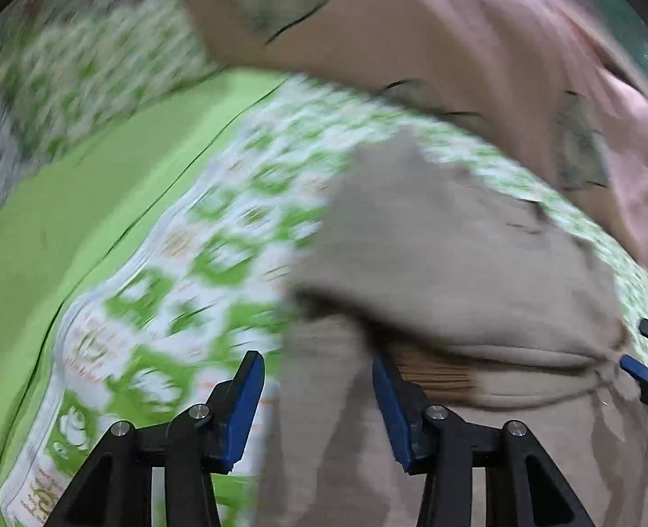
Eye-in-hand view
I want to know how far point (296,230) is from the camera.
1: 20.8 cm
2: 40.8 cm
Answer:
1: 20.8 cm
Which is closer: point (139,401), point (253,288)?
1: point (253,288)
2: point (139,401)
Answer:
2: point (139,401)
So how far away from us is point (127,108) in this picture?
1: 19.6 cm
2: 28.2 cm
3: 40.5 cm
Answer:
2: 28.2 cm
